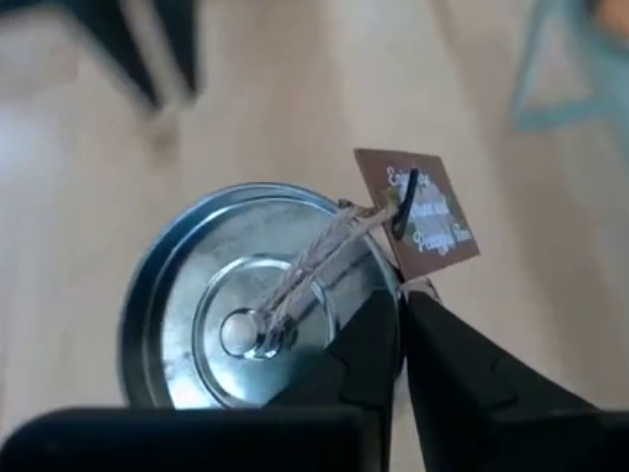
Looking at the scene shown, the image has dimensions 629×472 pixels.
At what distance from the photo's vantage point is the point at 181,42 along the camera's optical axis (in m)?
0.185

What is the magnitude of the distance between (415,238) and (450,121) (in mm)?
274

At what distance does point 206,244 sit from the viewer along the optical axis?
0.130 m

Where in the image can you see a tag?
(421,211)

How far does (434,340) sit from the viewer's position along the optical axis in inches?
3.11

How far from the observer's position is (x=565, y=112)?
347 mm

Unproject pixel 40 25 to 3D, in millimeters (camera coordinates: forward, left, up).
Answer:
(488, 268, 207)

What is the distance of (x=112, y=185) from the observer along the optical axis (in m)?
0.401

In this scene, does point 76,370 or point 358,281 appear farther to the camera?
point 76,370

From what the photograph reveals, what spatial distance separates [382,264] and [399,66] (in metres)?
0.323

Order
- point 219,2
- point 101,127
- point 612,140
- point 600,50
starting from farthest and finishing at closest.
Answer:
point 219,2 > point 101,127 > point 600,50 > point 612,140

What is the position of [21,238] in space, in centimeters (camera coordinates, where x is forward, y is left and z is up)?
(39.9, 23.3, -0.2)

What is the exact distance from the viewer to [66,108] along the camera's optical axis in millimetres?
441

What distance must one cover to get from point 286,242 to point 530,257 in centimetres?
24.8

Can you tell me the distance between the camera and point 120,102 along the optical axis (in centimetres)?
43.3

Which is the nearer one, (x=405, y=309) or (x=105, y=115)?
(x=405, y=309)

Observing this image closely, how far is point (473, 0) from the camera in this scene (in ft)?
1.322

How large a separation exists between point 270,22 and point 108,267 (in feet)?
0.835
